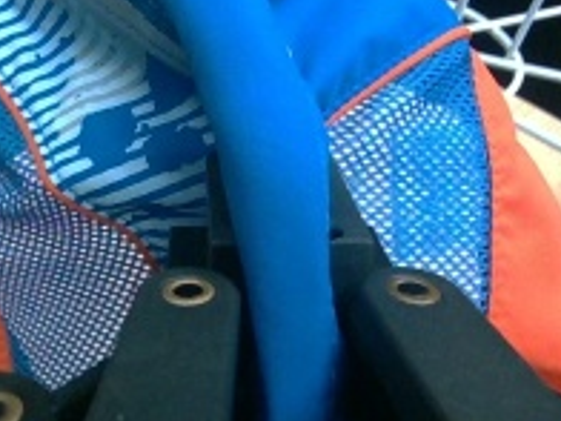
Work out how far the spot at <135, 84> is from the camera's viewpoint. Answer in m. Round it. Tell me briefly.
The depth is 0.11 m.
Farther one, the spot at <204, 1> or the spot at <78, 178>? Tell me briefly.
The more distant is the spot at <78, 178>.
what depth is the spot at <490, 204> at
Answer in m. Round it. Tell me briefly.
Depth: 0.12 m.
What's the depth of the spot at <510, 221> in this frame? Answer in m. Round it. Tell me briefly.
Close to 0.12 m.
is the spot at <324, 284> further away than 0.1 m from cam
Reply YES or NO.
NO
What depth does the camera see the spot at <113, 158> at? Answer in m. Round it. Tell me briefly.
Roughly 0.11 m from the viewpoint.
